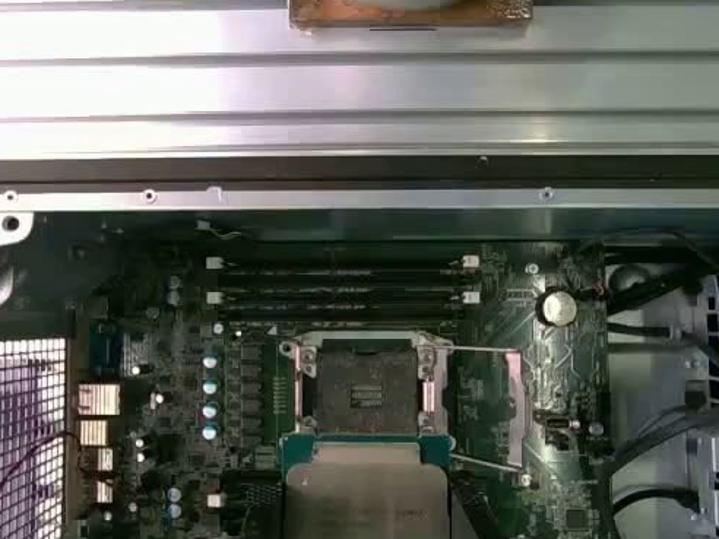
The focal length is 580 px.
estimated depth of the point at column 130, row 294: 343 mm
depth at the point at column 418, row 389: 340 mm
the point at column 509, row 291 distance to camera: 350 mm
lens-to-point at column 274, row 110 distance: 378 mm
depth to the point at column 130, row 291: 343 mm
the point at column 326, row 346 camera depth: 342 mm
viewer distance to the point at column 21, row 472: 259 mm
